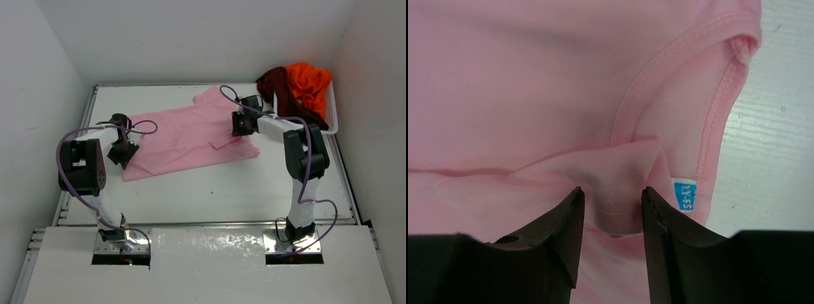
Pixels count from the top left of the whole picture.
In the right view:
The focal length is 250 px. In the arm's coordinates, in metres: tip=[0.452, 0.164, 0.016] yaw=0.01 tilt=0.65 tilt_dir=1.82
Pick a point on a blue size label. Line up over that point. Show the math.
Blue size label: at (685, 193)
Spot straight below the gripper: (611, 191)
Gap right in the image ≈ 0.044 m
Gap up in the image ≈ -0.004 m
Image right, in the arm's axes = (cos(yaw), sin(yaw)) = (cos(0.01), sin(0.01)) = (1.000, 0.010)
Image up, in the arm's axes = (-sin(yaw), cos(yaw)) = (-0.010, 1.000)
Move = gap right · image right + gap up · image up = 0.044 · (1.000, 0.010) + (-0.004) · (-0.010, 1.000) = (0.044, -0.004) m
Target = tip + move = (0.452, 0.164) + (0.044, -0.004) = (0.496, 0.160) m
Length of the move = √(0.044² + (-0.004)²) = 0.044 m
Lined up before moving (within 0.02 m)? 0.044 ≥ 0.02, so no
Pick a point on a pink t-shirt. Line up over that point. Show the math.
Pink t-shirt: at (535, 82)
Spot straight below the gripper: (611, 191)
Gap right in the image ≈ -0.055 m
Gap up in the image ≈ 0.066 m
Image right, in the arm's axes = (cos(yaw), sin(yaw)) = (cos(0.01), sin(0.01)) = (1.000, 0.010)
Image up, in the arm's axes = (-sin(yaw), cos(yaw)) = (-0.010, 1.000)
Move = gap right · image right + gap up · image up = -0.055 · (1.000, 0.010) + 0.066 · (-0.010, 1.000) = (-0.056, 0.065) m
Target = tip + move = (0.452, 0.164) + (-0.056, 0.065) = (0.396, 0.229) m
Length of the move = √((-0.056)² + 0.065²) = 0.086 m
Lined up before moving (within 0.02 m)? 0.086 ≥ 0.02, so no
